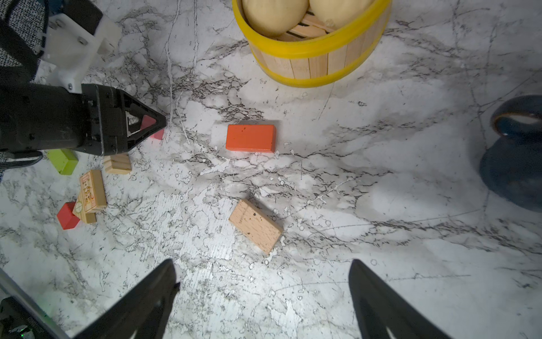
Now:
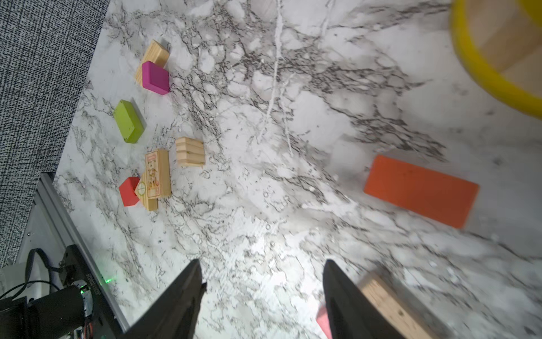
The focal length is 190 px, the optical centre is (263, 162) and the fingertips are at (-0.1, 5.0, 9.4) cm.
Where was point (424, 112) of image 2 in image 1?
[251, 96]
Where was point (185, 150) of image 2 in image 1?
[110, 159]
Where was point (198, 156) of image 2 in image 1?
[124, 164]
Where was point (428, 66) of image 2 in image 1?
[248, 72]
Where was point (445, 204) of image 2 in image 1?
[262, 140]
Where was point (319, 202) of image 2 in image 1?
[209, 167]
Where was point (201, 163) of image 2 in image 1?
[128, 170]
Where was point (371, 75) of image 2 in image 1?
[223, 83]
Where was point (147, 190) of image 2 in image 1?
[84, 206]
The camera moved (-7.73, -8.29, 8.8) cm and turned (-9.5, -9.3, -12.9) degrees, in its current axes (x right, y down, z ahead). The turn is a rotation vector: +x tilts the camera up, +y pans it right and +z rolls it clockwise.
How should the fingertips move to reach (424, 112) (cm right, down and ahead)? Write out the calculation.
In image 1: (251, 96)
Lens distortion: small
Without the rotation = (251, 96) rotated by (9.5, 9.3, 12.9) degrees = (302, 60)
Shift in x = 302 - 424 = -122 px
Pixels from centre = 302 - 263 = 39 px
Depth = (focal length * move right - pixels from centre * move ahead) / shift = (190 * (-7.73) - 39 * 8.8) / (-122) = (-1468.7 - 343.2) / (-122) = -1811.9 / (-122) = 14.9 cm
Right of the camera ~ 12.7 cm
Down from the camera ~ -3.7 cm
Offset = (right, down, depth) - fingertips = (12.7, -3.7, 14.9) - (-0.1, 5.0, 9.4) = (12.8, -8.7, 5.5) cm
Would closing now pinch that exact spot? no
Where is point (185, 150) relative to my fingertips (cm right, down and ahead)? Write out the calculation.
In image 1: (110, 159)
Lens distortion: small
Without the rotation = (110, 159) rotated by (9.5, 9.3, 12.9) degrees = (159, 101)
Shift in y = 101 - 150 = -49 px
Pixels from centre = 101 - 162 = -61 px
Depth = (focal length * move down - pixels from centre * move ahead) / shift = (190 * (-8.29) - (-61) * 8.8) / (-49) = (-1575.1 - (-536.8)) / (-49) = -1038.3 / (-49) = 21.2 cm
Right of the camera = (x - centre x) * depth / focal length = (185 - 263) * 21.2 / 190 = -8.7 cm
Down from the camera = (y - centre y) * depth / focal length = (150 - 162) * 21.2 / 190 = -1.3 cm
Offset = (right, down, depth) - fingertips = (-8.7, -1.3, 21.2) - (-0.1, 5.0, 9.4) = (-8.6, -6.3, 11.8) cm
Would closing now pinch that exact spot? no
